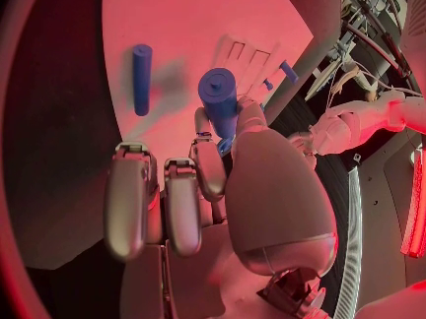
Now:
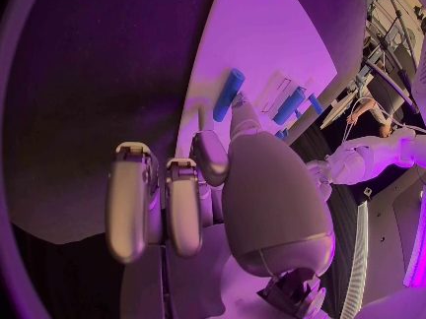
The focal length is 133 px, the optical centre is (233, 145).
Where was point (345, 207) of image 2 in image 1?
[335, 173]
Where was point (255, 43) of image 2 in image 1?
[180, 6]
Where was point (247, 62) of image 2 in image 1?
[175, 31]
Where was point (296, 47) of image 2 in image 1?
[246, 3]
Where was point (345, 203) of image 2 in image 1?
[335, 169]
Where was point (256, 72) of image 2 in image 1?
[195, 41]
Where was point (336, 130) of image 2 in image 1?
[321, 100]
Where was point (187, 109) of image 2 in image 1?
[119, 104]
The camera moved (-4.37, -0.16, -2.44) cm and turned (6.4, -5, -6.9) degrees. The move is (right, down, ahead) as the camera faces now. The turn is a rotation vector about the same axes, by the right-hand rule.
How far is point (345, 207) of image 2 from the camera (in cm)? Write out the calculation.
In image 1: (335, 173)
Lens distortion: too large to triangulate
Depth ≈ 159.6 cm
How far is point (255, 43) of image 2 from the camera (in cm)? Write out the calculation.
In image 1: (180, 6)
Lens distortion: too large to triangulate
Depth ≈ 11.0 cm
